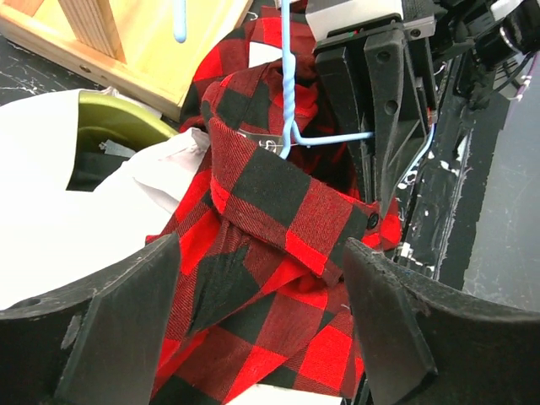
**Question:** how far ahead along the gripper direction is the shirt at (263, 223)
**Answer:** The shirt at (263, 223) is 0.023 m ahead.

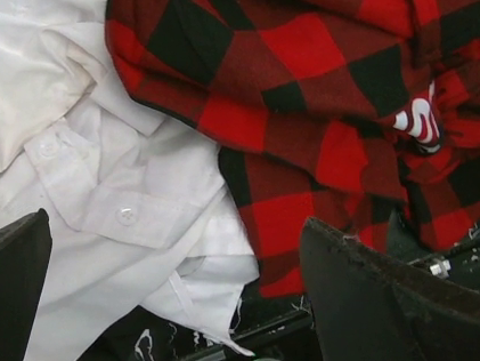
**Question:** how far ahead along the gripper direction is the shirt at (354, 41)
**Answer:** The shirt at (354, 41) is 0.126 m ahead.

